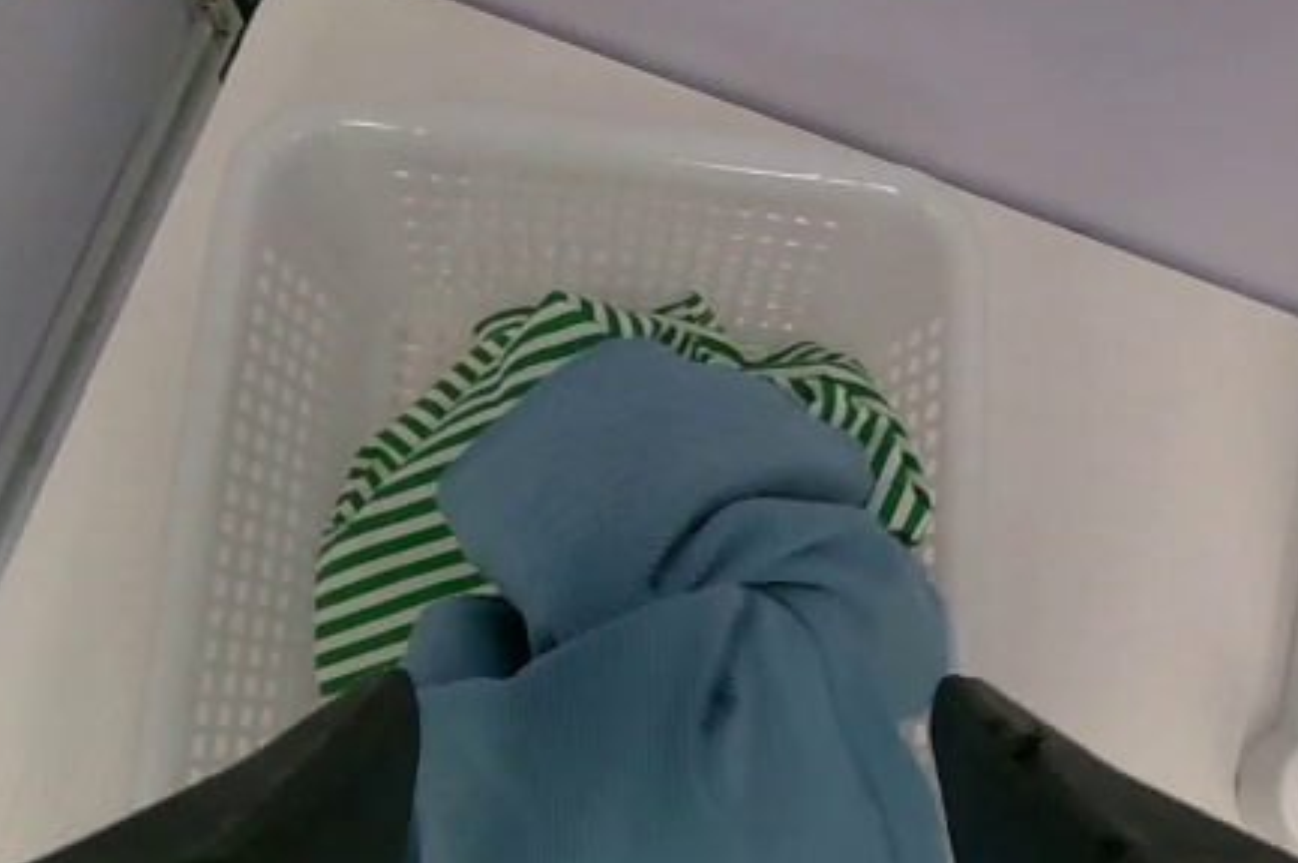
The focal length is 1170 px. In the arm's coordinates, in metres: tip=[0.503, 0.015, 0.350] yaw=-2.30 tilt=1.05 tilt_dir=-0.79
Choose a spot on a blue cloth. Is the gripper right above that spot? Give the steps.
Blue cloth: at (678, 849)
Spot straight below the gripper: (593, 735)
Gap right in the image ≈ 0.008 m
Gap up in the image ≈ -0.026 m
Image right, in the arm's axes = (cos(yaw), sin(yaw)) = (cos(-2.30), sin(-2.30)) = (-0.666, -0.746)
Image up, in the arm's axes = (-sin(yaw), cos(yaw)) = (0.746, -0.666)
Move = gap right × image right + gap up × image up = 0.008 × (-0.666, -0.746) + (-0.026) × (0.746, -0.666) = (-0.025, 0.011) m
New position = tip + move = (0.503, 0.015) + (-0.025, 0.011) = (0.478, 0.026) m
Distance to move = √((-0.025)² + 0.011²) = 0.027 m
Lined up (within 0.02 m)? 0.027 ≥ 0.02, so no
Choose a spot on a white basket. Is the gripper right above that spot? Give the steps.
White basket: at (373, 235)
Spot straight below the gripper: (593, 735)
Gap right in the image ≈ -0.089 m
Gap up in the image ≈ 0.179 m
Image right, in the arm's axes = (cos(yaw), sin(yaw)) = (cos(-2.30), sin(-2.30)) = (-0.666, -0.746)
Image up, in the arm's axes = (-sin(yaw), cos(yaw)) = (0.746, -0.666)
Move = gap right × image right + gap up × image up = -0.089 × (-0.666, -0.746) + 0.179 × (0.746, -0.666) = (0.193, -0.053) m
New position = tip + move = (0.503, 0.015) + (0.193, -0.053) = (0.696, -0.038) m
Distance to move = √(0.193² + (-0.053)²) = 0.200 m
Lined up (within 0.02 m)? 0.200 ≥ 0.02, so no
